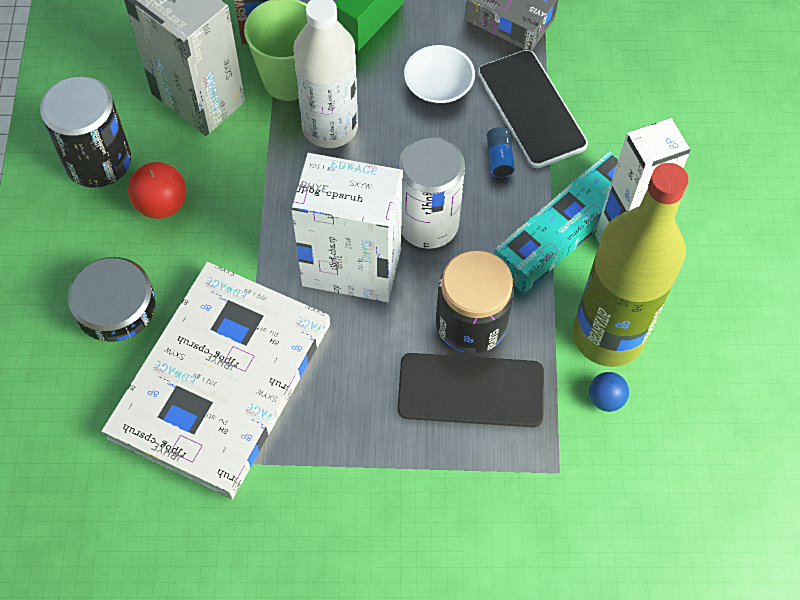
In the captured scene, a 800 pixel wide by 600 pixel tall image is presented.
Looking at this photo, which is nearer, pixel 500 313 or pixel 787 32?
pixel 500 313

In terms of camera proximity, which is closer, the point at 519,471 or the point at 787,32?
the point at 519,471

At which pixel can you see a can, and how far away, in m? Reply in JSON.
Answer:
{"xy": [431, 191], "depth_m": 1.184}

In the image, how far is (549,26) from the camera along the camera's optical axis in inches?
56.19

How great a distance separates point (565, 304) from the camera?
1263 millimetres

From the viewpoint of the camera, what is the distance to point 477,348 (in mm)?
1220

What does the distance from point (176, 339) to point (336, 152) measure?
0.943 ft

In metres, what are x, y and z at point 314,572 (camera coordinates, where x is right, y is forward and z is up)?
(-0.081, 1.135, -0.257)

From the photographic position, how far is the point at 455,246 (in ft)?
4.241

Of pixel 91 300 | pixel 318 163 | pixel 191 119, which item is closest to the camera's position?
pixel 318 163

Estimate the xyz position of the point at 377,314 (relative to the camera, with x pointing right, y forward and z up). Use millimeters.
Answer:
(-23, 1256, -15)

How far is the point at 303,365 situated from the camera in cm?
121.4

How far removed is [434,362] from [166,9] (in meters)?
0.450

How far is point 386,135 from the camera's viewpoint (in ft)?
4.447

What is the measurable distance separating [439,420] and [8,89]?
1.373 meters

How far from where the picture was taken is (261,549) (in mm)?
1144

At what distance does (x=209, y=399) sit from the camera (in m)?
1.187

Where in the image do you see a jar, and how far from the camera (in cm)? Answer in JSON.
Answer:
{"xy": [474, 301], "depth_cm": 115.5}

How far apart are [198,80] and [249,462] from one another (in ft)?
1.337
